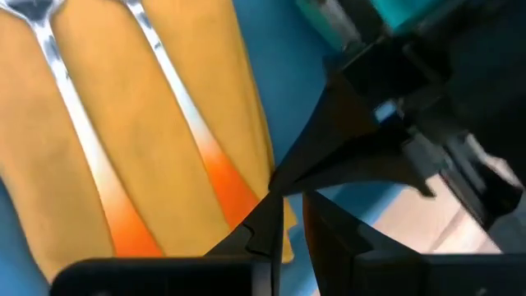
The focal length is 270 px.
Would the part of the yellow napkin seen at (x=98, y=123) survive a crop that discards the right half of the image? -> Yes
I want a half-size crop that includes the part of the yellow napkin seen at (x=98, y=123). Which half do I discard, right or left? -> Right
